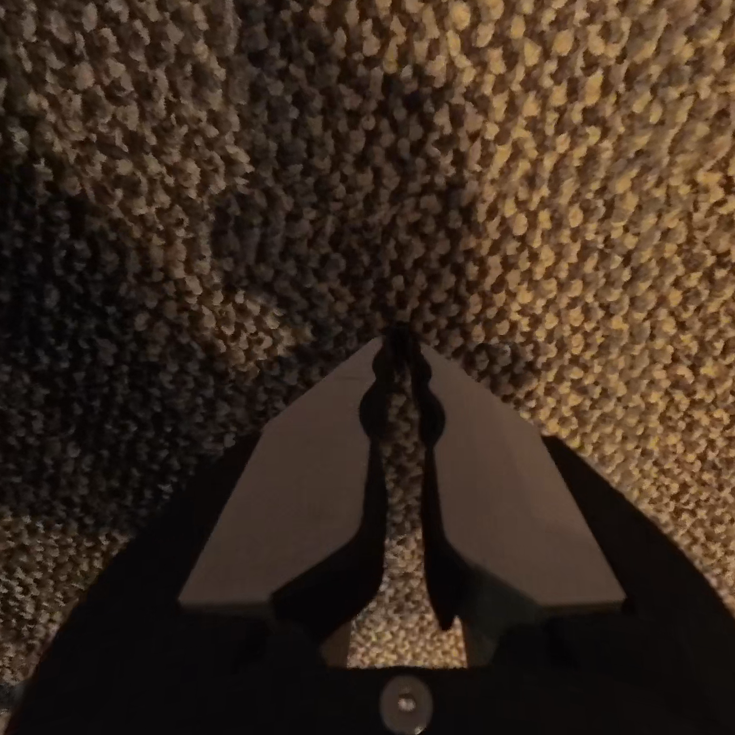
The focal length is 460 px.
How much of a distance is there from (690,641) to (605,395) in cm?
11.5

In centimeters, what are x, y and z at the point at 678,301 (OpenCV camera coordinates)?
(10.0, -2.1, 14.0)

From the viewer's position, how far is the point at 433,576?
0.075m

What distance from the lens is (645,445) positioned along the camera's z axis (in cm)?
16.4

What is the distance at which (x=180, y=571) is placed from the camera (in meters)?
0.069

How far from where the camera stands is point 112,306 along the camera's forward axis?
0.155m

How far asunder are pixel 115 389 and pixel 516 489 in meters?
0.146

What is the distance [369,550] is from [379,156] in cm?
10.4

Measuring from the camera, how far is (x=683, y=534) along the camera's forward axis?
18.2 centimetres

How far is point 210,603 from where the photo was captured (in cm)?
6.4

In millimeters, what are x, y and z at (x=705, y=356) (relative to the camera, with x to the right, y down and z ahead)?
(116, -3, 148)

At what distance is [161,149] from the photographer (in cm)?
13.4

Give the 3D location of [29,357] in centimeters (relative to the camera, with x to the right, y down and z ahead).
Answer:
(-11.3, -0.3, 16.5)

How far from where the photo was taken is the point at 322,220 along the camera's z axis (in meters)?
0.138

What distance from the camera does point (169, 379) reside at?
0.165 meters
